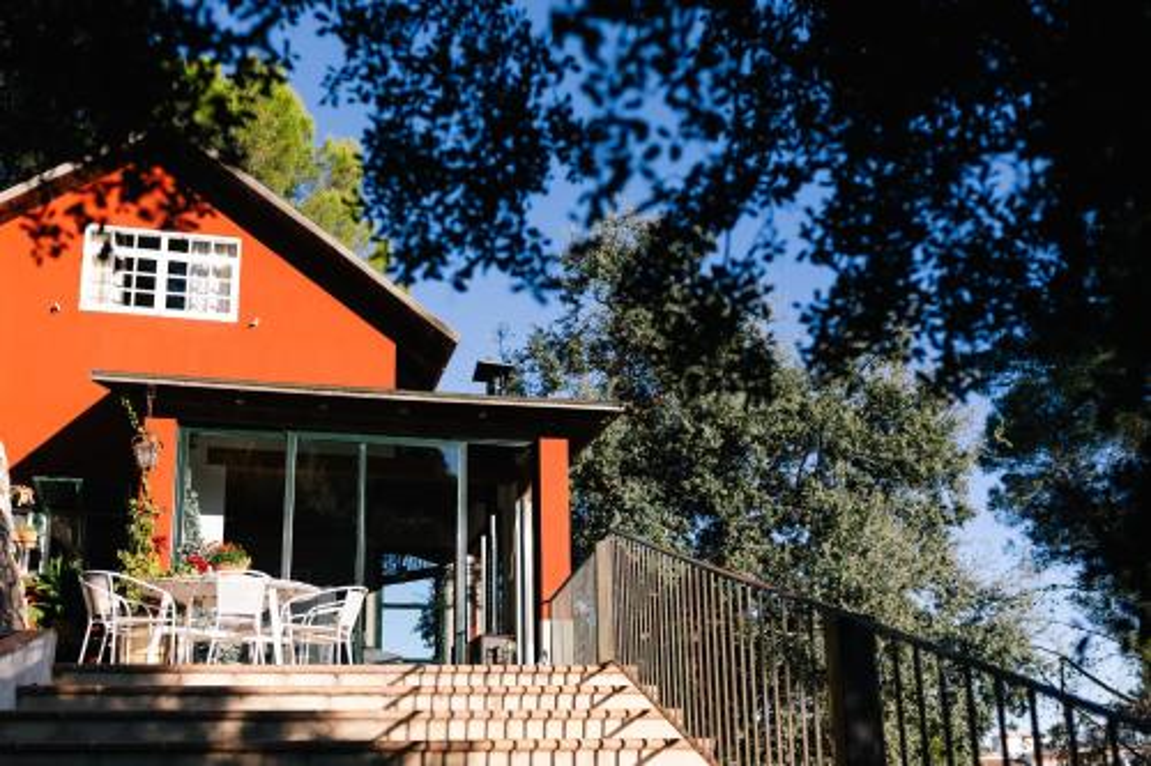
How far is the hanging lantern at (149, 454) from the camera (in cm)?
1081.2
